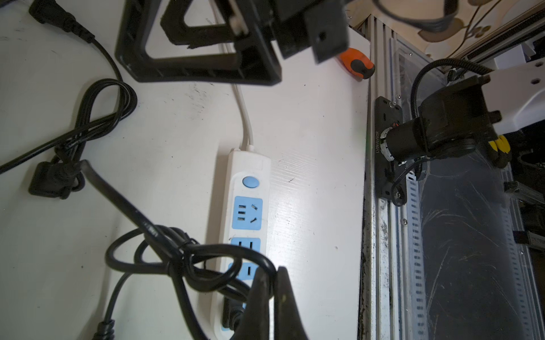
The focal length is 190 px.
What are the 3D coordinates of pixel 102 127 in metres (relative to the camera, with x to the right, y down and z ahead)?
(-0.174, -0.040, 0.195)

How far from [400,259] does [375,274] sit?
2.40 inches

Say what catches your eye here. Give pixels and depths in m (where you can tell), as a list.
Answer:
- knotted black cord (182, 255)
- strip (248, 206): 0.218 m

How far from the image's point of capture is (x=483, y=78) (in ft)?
0.765

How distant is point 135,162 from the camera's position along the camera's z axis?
0.680 feet

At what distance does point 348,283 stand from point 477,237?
38.2 cm

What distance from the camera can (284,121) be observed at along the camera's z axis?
0.968ft

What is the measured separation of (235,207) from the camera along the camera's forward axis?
0.695 ft

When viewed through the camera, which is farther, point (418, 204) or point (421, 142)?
point (418, 204)

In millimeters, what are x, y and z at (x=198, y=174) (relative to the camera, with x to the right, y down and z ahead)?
(-88, 6, 230)

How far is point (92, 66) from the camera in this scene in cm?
21.0

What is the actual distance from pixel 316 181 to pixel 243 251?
0.213m

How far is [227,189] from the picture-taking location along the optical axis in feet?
0.716

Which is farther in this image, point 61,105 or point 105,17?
point 105,17

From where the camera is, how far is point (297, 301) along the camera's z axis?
247 mm

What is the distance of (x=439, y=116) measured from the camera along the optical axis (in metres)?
0.269

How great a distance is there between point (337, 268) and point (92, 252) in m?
0.293

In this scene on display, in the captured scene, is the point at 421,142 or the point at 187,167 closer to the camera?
the point at 187,167
